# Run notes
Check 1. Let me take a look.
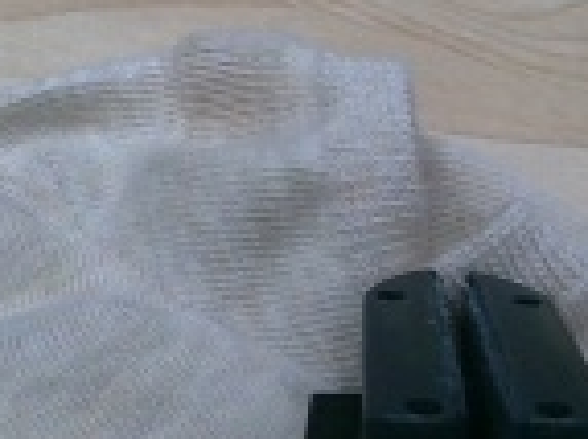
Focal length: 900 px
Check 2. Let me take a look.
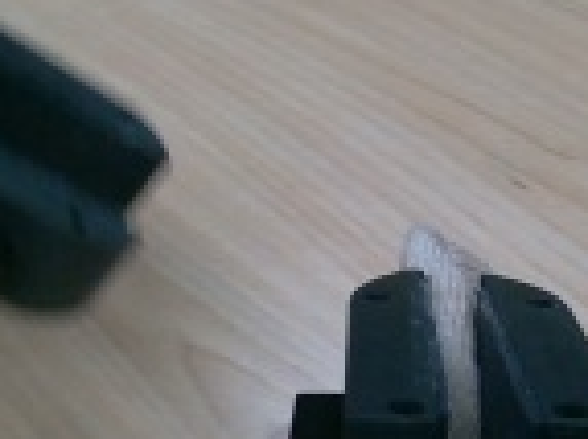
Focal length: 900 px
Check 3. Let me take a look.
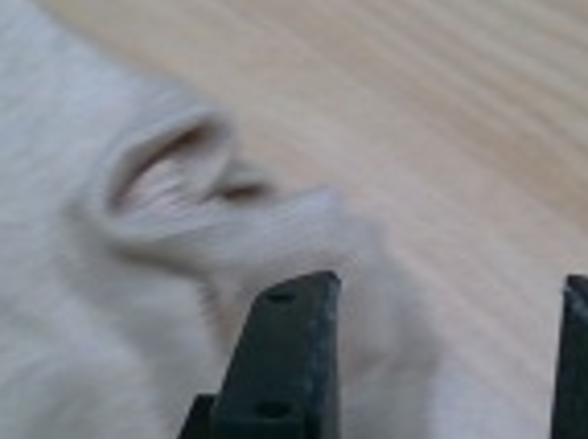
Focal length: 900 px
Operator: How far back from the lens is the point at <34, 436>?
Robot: 4.4 inches
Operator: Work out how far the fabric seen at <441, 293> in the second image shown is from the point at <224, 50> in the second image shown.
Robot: 8.7 inches
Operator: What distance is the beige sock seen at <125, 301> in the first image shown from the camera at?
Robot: 4.1 inches
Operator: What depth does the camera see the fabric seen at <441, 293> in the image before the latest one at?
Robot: 3.9 inches
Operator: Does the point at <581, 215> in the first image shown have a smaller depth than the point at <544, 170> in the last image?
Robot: Yes
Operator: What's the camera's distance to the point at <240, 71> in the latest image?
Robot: 7.8 inches
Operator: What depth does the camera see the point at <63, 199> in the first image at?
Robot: 4.6 inches
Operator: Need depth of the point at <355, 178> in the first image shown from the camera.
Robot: 4.3 inches
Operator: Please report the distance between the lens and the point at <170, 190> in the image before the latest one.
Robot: 10.0 inches
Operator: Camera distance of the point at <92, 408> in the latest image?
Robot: 4.5 inches
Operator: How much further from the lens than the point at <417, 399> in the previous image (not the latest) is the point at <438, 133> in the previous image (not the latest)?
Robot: 7.8 inches
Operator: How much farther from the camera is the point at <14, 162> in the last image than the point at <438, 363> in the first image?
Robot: 3.0 inches
